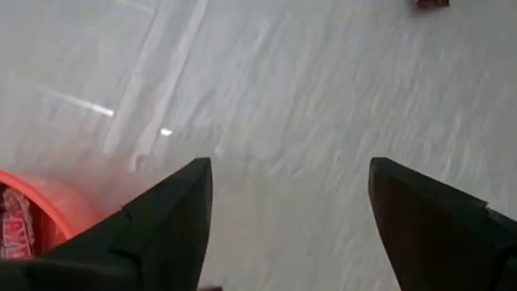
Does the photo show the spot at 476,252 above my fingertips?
No.
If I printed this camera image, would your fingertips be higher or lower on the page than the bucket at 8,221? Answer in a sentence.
In the camera image, the fingertips appear higher than the bucket at 8,221.
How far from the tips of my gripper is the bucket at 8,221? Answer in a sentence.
The straight-line distance between the gripper tips and the bucket at 8,221 is 23 centimetres.
